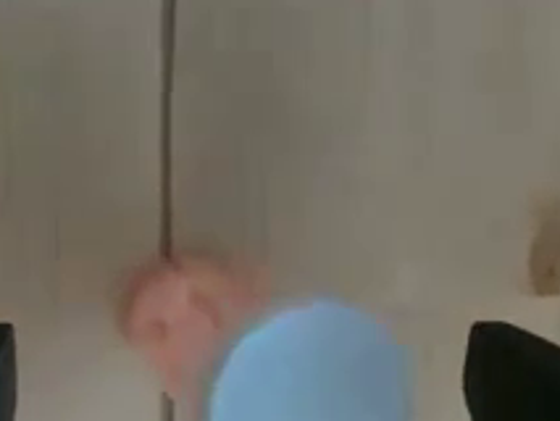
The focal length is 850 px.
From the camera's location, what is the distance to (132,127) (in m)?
0.153

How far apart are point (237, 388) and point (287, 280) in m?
0.070

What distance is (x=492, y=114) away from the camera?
0.592 feet

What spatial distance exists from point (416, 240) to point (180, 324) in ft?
0.168

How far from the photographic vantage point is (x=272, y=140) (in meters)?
0.163

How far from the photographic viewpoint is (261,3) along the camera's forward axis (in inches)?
6.33

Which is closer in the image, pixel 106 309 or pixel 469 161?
pixel 106 309

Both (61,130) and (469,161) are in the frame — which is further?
(469,161)

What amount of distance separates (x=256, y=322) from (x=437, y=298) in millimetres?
87

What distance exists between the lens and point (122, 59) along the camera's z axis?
152 millimetres

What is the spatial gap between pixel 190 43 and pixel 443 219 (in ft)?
0.204

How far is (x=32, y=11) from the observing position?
0.477 feet

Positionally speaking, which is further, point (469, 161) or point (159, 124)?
point (469, 161)

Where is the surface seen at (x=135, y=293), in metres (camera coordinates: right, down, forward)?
(-0.027, 0.015, 0.155)

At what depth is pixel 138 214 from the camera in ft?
0.508

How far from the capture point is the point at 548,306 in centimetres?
18.9

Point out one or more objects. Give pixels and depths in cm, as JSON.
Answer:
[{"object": "pale-blue-capped bottle", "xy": [306, 411], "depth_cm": 10.0}, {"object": "smaller pink-capped bottle", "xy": [166, 314], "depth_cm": 15.7}]

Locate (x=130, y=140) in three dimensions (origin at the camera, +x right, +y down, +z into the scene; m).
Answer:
(-0.027, -0.012, 0.153)
